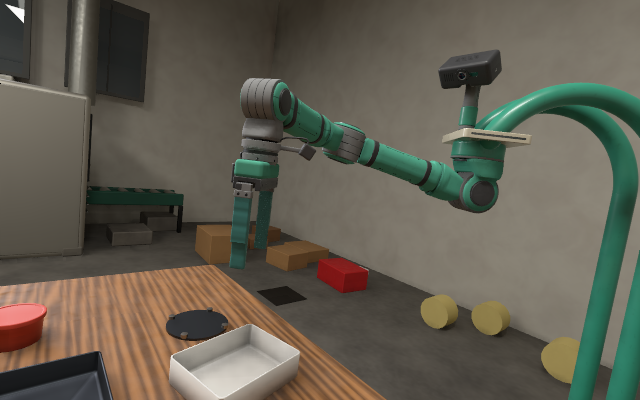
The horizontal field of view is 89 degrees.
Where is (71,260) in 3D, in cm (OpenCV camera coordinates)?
(-255.1, 62.1, 334.6)

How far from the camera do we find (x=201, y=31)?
17.939 ft

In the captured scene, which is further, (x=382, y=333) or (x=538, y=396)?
(x=382, y=333)

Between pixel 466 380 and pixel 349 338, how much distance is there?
820 millimetres

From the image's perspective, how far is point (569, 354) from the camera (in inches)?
87.43

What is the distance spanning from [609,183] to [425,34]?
8.002 feet

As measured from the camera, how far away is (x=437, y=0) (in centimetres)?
371.2

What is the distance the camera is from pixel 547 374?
231.6 cm

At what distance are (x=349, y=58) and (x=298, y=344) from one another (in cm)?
467.0

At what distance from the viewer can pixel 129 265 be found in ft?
11.171

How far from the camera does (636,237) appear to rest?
2.419m

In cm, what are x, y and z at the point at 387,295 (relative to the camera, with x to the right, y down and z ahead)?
(71.6, 101.3, 345.7)

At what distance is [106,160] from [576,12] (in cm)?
586.0

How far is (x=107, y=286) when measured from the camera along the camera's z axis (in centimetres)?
99.4

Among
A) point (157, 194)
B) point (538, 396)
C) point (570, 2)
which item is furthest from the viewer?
point (157, 194)

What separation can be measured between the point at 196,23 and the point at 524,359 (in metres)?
6.215

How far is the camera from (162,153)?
17.636 feet

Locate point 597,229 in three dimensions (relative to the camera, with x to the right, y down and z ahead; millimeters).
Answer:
(2205, 234, 2590)

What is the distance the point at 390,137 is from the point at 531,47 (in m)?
1.680

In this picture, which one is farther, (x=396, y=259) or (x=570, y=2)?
(x=396, y=259)

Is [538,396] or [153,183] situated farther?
[153,183]

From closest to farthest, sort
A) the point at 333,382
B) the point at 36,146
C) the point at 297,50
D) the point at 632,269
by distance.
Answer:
the point at 333,382 < the point at 632,269 < the point at 36,146 < the point at 297,50

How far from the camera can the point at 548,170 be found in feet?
9.356
